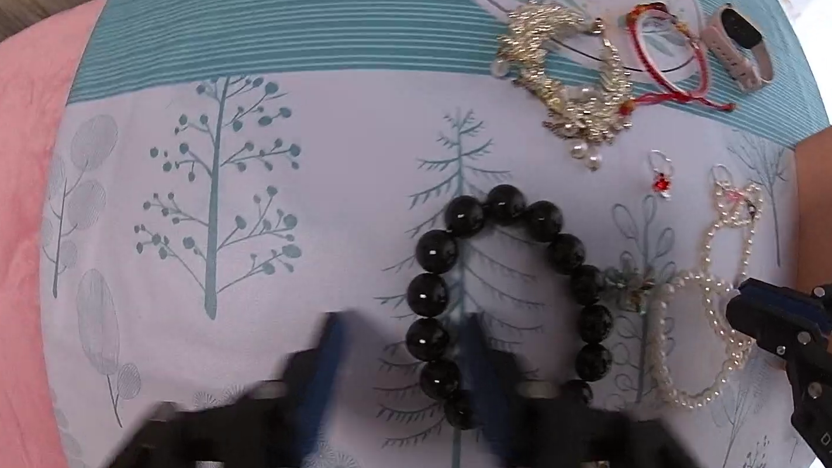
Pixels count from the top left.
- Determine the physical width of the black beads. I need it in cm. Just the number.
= 1.2
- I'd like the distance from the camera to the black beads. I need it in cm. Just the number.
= 9.3
